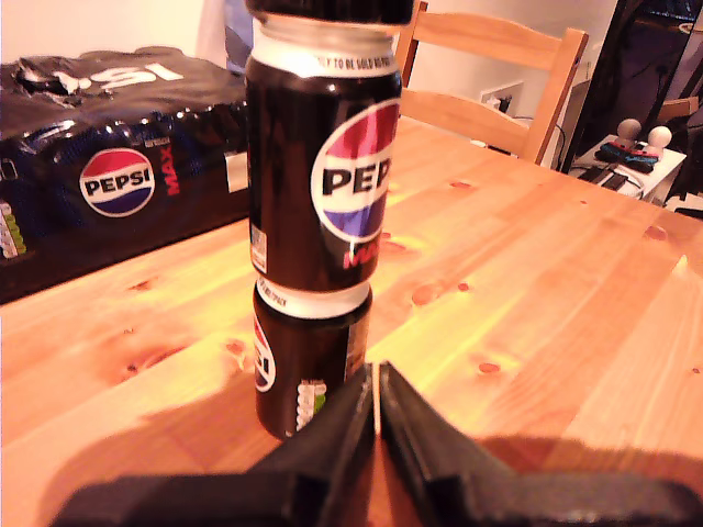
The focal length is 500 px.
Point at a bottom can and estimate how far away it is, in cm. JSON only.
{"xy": [309, 334], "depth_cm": 24.7}
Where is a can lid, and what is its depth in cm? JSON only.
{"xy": [301, 304], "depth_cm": 23.9}
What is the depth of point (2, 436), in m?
0.29
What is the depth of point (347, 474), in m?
0.09
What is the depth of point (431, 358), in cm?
37.5
